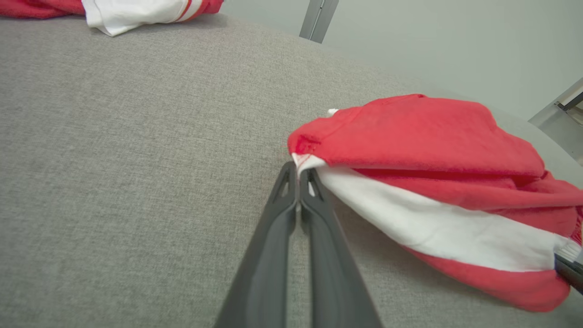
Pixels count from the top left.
How do pixel 184,159 and pixel 330,222 compare, which is closer to the camera?
pixel 330,222
which is nearer, pixel 507,43 or pixel 373,81
pixel 373,81
Which is closer to where the photo was taken from, pixel 269,169 or pixel 174,280?
pixel 174,280
how far away is pixel 64,310 from the camera in this shot
(in metres) A rough figure will do.
roughly 0.09 metres
